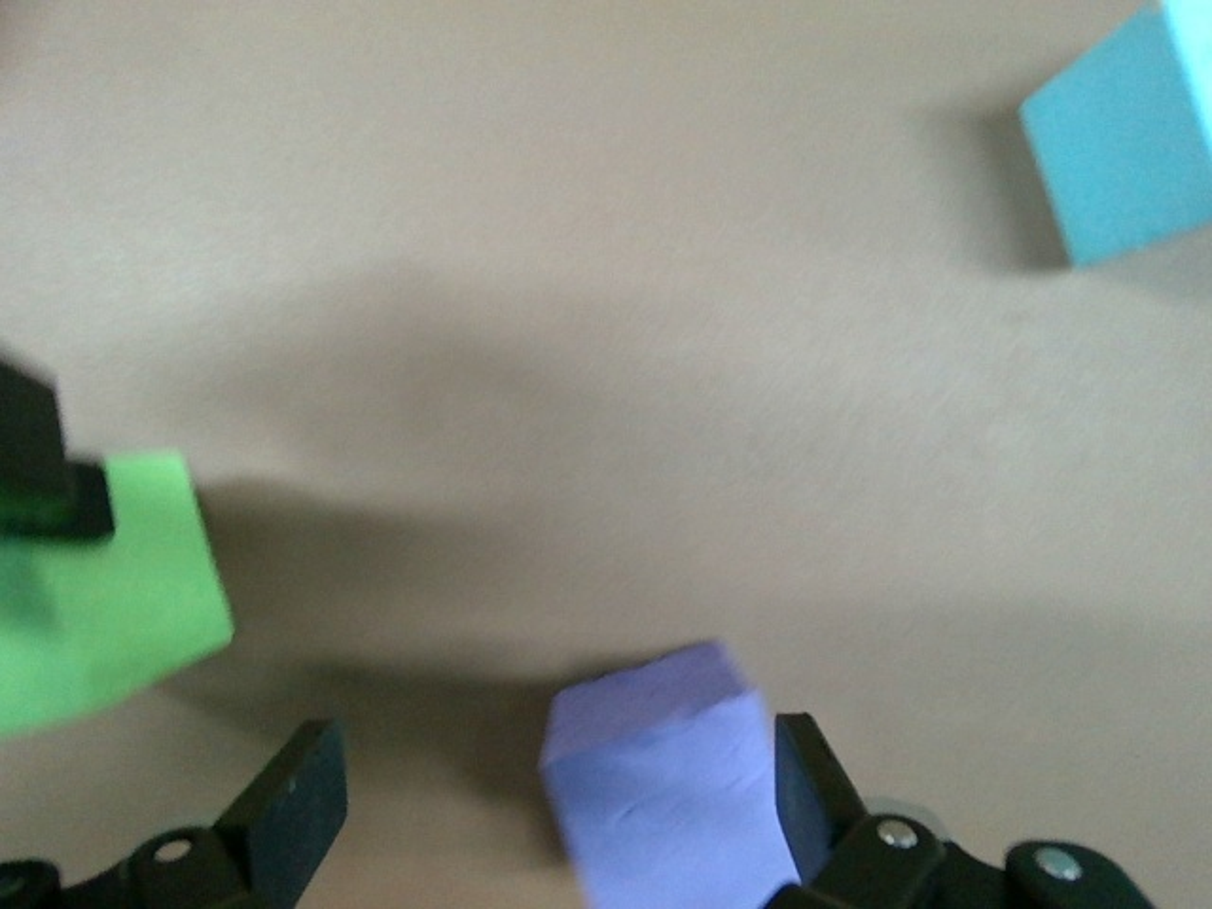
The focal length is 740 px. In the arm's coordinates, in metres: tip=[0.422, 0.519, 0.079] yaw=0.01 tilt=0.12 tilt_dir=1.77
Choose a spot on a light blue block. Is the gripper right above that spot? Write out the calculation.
Light blue block: pixel (1122, 124)
Where the gripper would land: (581, 637)
Error right in the picture ≈ 0.159 m
Error up in the picture ≈ 0.153 m
Picture right, in the arm's axes = (cos(yaw), sin(yaw)) = (cos(0.01), sin(0.01)) = (1.000, 0.010)
Picture up, in the arm's axes = (-sin(yaw), cos(yaw)) = (-0.010, 1.000)
Move = error right · picture right + error up · picture up = 0.159 · (1.000, 0.010) + 0.153 · (-0.010, 1.000) = (0.157, 0.155) m
Goal = tip + move = (0.422, 0.519) + (0.157, 0.155) = (0.579, 0.674) m
Length of the move = √(0.157² + 0.155²) = 0.221 m
Lined up (within 0.02 m)? 0.221 ≥ 0.02, so no
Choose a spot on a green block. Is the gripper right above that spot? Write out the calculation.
Green block: pixel (103, 616)
Where the gripper would land: (581, 637)
Error right in the picture ≈ -0.108 m
Error up in the picture ≈ 0.024 m
Picture right, in the arm's axes = (cos(yaw), sin(yaw)) = (cos(0.01), sin(0.01)) = (1.000, 0.010)
Picture up, in the arm's axes = (-sin(yaw), cos(yaw)) = (-0.010, 1.000)
Move = error right · picture right + error up · picture up = -0.108 · (1.000, 0.010) + 0.024 · (-0.010, 1.000) = (-0.108, 0.023) m
Goal = tip + move = (0.422, 0.519) + (-0.108, 0.023) = (0.314, 0.542) m
Length of the move = √((-0.108)² + 0.023²) = 0.110 m
Lined up (within 0.02 m)? 0.110 ≥ 0.02, so no
